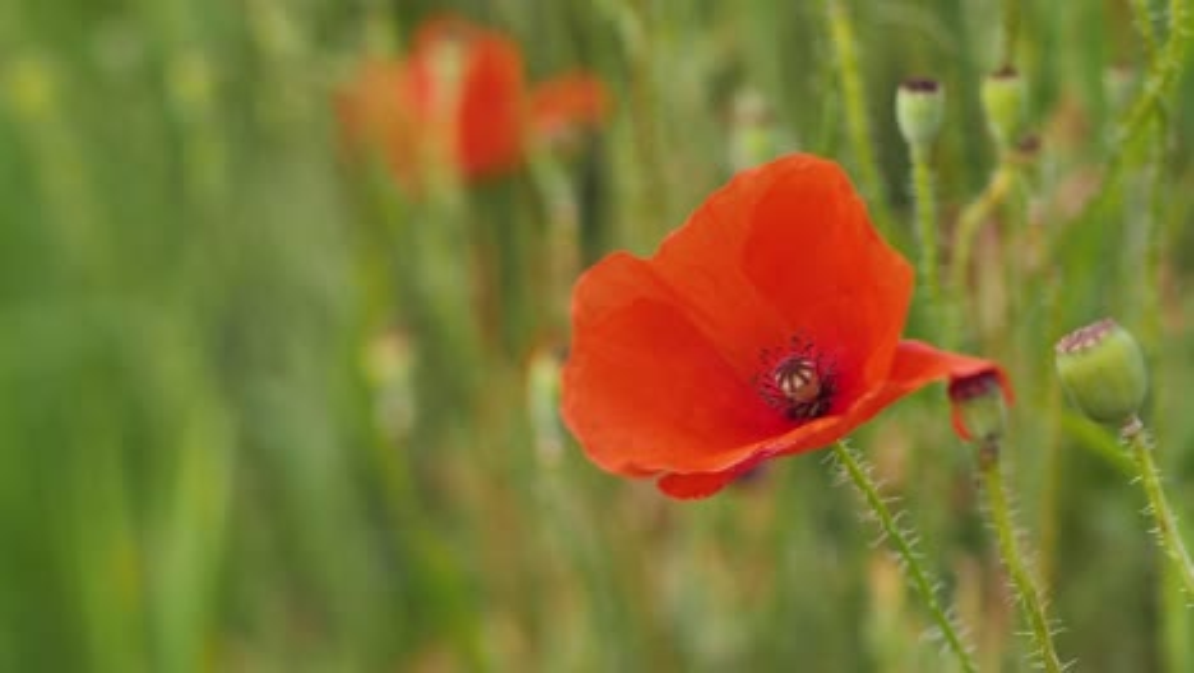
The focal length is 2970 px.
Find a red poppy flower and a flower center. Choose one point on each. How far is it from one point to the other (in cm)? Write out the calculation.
Red poppy flower: pixel (743, 335), depth: about 48.0 cm
Flower center: pixel (797, 383), depth: about 46.9 cm
Offset in the image plane: about 1.1 cm
Depth offset = 48.0 - 46.9 = 1.1 cm
Distance = sqrt(offset in the image plane^2 + depth offset^2) = sqrt(1.1^2 + 1.1^2) = 1.6 cm
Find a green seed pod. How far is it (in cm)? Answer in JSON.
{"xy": [1103, 370], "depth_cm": 43.5}
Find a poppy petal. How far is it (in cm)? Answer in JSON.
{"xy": [838, 426], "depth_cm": 41.7}
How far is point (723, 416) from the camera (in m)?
0.48
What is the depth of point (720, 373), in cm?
48.3
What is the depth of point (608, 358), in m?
0.47
